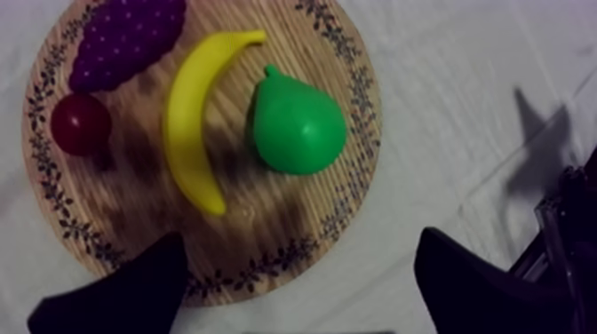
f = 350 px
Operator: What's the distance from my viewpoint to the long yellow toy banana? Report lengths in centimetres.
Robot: 24.4
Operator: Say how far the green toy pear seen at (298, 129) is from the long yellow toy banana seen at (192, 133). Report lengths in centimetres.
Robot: 7.8
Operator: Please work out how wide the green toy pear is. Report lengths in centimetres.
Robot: 7.6
